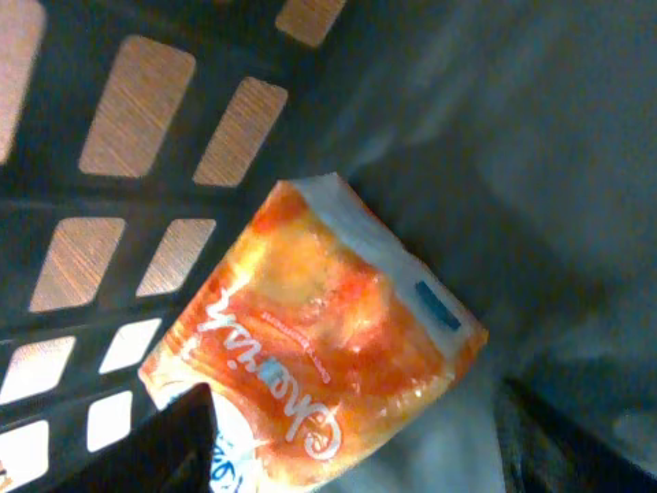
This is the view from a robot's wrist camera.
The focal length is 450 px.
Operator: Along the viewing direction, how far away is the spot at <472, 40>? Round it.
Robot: It's roughly 0.08 m from the lens.
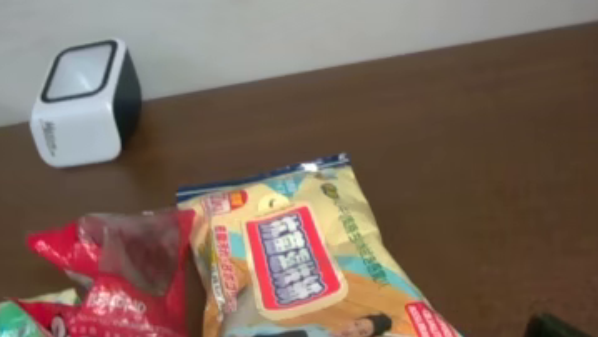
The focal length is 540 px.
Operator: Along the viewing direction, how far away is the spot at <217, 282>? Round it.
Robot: It's roughly 0.31 m from the lens.
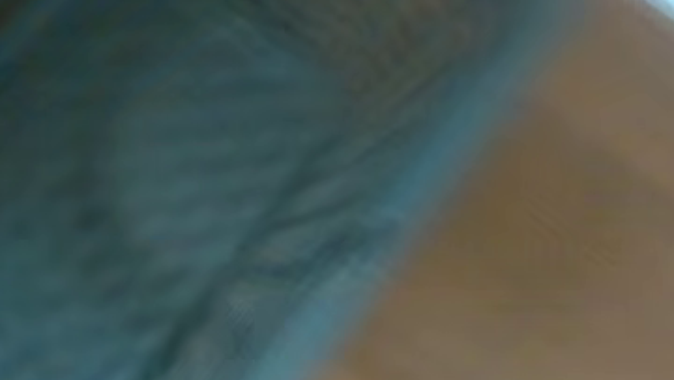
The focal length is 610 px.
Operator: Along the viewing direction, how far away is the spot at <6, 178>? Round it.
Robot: It's roughly 0.41 m from the lens.
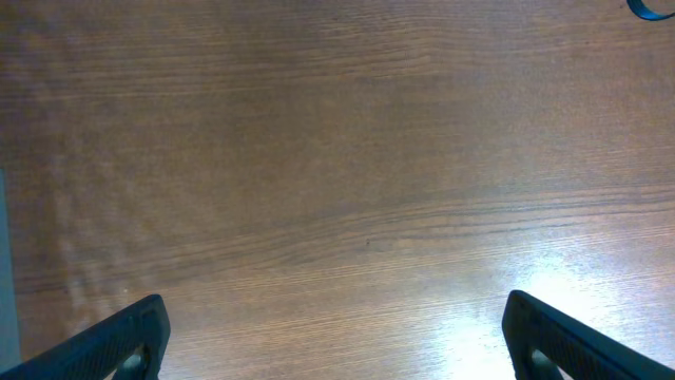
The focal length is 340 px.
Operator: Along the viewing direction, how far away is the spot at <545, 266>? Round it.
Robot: It's roughly 0.36 m from the lens.
